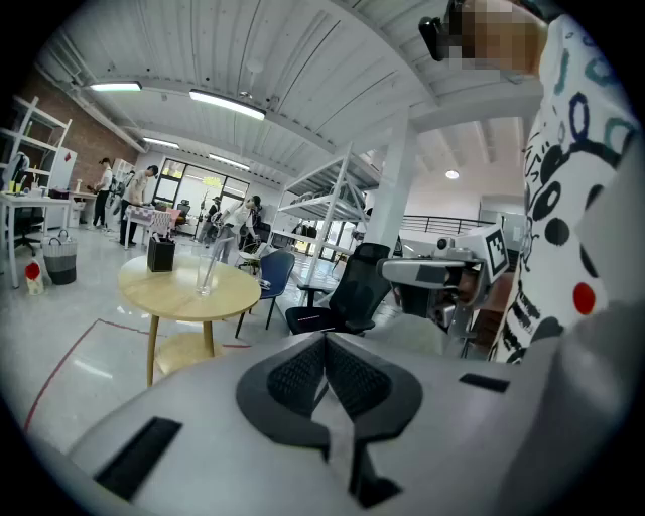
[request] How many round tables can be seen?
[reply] There is one round table.
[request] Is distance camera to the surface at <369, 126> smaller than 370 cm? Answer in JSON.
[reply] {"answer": true}
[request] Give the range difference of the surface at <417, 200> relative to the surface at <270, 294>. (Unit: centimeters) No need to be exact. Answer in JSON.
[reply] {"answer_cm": 495}
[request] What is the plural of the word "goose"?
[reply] The plural of "goose" is "geese".
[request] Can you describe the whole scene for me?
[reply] This is a wide, bright indoor workspace with a white ceiling, long lights and a shiny pale floor. A round table with a black container and a clear object on it stands in front of the gripper, with chairs and white metal shelving behind. Several people are standing in the background, and someone in a patterned white top is close by on the right.
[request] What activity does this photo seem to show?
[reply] Testing or demonstrating a robot gripper
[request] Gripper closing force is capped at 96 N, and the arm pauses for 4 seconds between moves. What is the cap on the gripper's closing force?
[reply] 96 N
